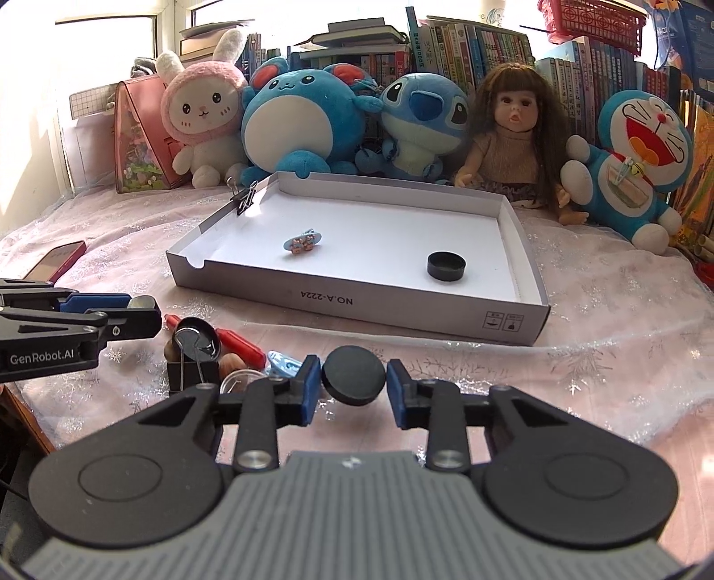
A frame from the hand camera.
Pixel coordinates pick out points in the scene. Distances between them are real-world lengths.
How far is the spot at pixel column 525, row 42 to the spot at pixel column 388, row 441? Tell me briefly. Roughly 0.651 meters in a straight line.
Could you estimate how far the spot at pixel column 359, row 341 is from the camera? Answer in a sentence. It's roughly 0.204 meters from the lens.
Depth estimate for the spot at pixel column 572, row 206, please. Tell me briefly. About 0.393 meters.
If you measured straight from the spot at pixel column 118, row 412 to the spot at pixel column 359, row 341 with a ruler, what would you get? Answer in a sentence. My estimate is 0.161 meters.
